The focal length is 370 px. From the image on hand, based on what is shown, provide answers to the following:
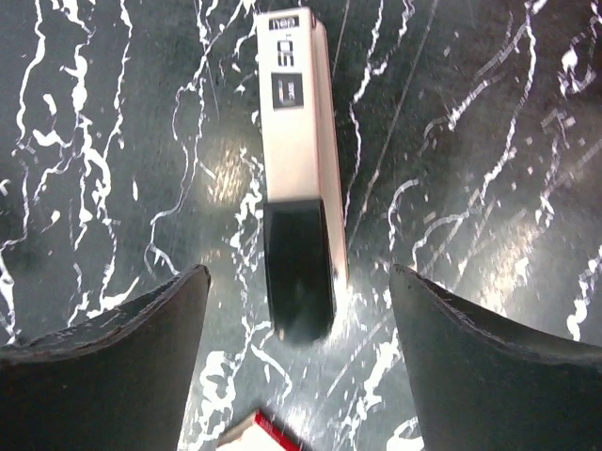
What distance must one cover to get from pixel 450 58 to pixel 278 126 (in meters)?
0.094

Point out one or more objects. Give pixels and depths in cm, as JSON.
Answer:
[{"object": "stapler", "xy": [293, 141], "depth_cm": 15.6}]

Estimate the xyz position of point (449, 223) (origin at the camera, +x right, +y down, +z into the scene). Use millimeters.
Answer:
(78, -3, 199)

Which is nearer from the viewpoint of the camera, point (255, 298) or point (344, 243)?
point (344, 243)

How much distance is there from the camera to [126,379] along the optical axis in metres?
0.080

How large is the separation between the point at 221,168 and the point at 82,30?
10.6 centimetres

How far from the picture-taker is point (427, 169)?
193 mm

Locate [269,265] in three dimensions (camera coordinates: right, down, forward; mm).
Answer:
(-15, 15, 154)

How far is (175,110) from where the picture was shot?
20.4 centimetres

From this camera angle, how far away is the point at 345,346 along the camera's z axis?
0.225m

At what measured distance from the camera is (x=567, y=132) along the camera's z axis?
0.590 ft

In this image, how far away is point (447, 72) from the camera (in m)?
0.181

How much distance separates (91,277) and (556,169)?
279 millimetres

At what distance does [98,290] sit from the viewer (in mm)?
240

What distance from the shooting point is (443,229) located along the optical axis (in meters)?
0.200

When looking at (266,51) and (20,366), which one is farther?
(266,51)

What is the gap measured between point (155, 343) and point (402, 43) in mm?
172

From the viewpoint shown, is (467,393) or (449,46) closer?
(467,393)
